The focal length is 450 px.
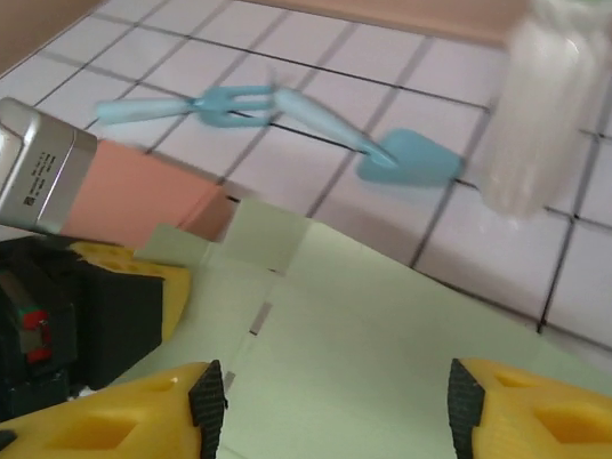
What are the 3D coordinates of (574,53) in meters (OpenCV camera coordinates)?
(0.148, -0.097, 0.238)

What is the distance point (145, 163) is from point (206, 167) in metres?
0.063

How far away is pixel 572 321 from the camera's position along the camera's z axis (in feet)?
1.008

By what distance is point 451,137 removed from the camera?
42.2 cm

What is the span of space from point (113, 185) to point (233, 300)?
201mm

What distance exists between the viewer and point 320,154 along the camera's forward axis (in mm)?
437

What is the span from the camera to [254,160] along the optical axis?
17.56 inches

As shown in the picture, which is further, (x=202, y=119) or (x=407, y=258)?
(x=202, y=119)

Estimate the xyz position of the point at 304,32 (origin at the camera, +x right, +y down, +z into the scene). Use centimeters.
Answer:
(-0.2, -24.9, 56.2)

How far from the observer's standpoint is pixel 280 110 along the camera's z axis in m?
0.476

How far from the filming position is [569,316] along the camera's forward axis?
12.18 inches

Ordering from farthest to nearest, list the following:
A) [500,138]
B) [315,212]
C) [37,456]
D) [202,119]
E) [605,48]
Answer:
1. [202,119]
2. [315,212]
3. [500,138]
4. [605,48]
5. [37,456]

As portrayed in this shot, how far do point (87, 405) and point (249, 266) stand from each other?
187 mm

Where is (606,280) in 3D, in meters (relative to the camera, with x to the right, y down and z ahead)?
(0.220, 0.037, 0.319)

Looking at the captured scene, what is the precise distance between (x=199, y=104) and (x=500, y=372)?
1.543 ft

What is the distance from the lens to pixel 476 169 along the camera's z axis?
396 mm

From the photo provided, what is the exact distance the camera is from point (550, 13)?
0.751 feet

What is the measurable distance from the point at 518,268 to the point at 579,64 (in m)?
0.155

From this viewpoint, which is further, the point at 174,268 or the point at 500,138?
the point at 500,138

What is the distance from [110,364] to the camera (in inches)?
8.20

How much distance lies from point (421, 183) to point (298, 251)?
7.28 inches

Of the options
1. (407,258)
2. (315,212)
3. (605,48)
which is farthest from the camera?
(315,212)
